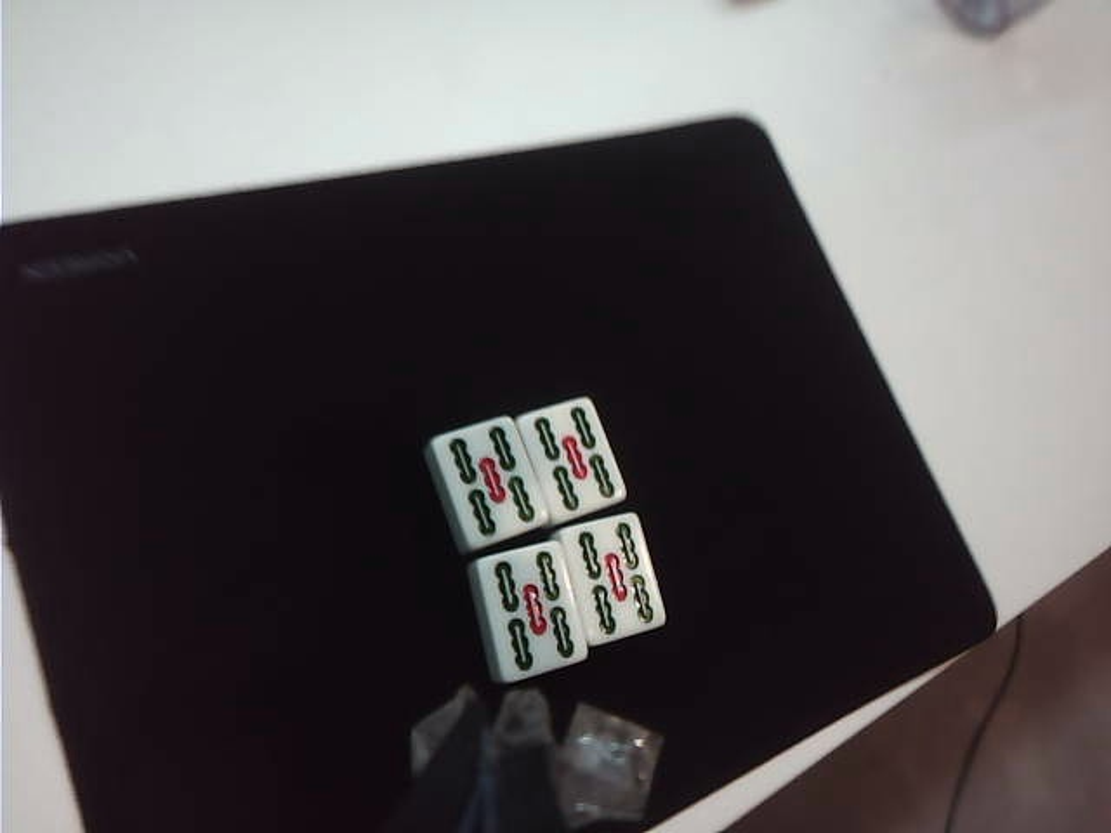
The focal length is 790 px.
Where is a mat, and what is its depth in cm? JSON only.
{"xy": [226, 521], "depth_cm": 27.7}
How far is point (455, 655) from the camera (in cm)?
28.8
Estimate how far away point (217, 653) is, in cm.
26.4
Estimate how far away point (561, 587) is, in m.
0.286
